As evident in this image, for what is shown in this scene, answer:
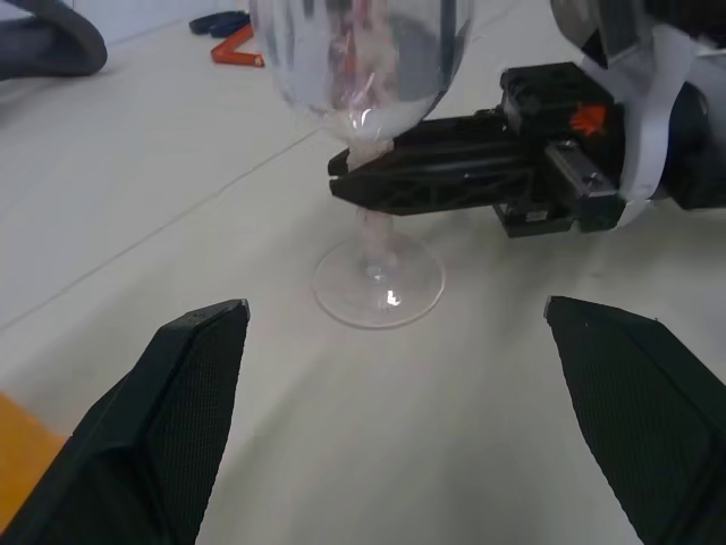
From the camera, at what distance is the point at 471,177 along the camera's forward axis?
16.0 centimetres

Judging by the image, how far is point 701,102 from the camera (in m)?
0.15

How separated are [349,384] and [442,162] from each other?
9.5 cm

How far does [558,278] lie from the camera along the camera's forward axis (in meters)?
0.22

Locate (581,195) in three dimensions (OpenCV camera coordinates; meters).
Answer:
(0.066, -0.024, 0.133)

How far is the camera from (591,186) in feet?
0.44

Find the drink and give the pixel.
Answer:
(19, 449)

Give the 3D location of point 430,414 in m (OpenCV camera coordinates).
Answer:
(0.026, 0.054, 0.172)

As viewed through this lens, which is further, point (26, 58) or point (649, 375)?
point (26, 58)

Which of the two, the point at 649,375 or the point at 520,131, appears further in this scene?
the point at 520,131

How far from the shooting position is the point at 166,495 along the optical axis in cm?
6.3

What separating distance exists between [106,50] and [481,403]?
52.4 centimetres

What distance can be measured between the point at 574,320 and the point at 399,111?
9.1 cm

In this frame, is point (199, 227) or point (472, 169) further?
point (199, 227)

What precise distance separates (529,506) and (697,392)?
102 millimetres

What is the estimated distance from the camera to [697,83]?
15.8cm

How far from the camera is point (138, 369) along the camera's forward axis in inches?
2.72

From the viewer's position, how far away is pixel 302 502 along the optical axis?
0.499 feet
